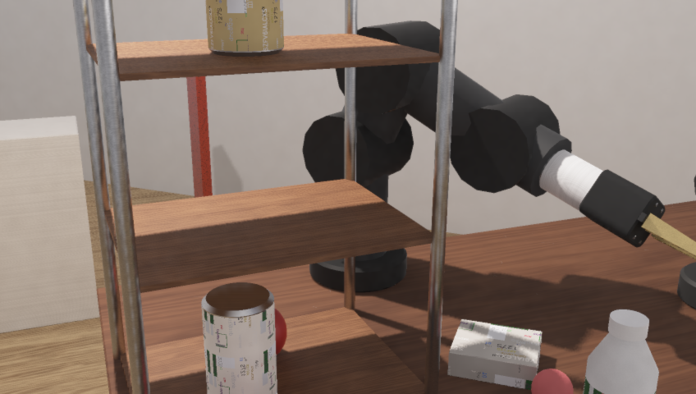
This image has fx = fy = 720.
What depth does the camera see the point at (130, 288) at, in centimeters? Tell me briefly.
Approximately 55.8 cm.
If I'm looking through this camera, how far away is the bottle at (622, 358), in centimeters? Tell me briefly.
Around 57.5 cm.
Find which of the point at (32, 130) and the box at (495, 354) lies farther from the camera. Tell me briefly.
the point at (32, 130)
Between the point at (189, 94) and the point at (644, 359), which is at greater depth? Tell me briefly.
I'd go with the point at (189, 94).
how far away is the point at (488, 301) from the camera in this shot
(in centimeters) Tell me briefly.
Approximately 92.8 cm.
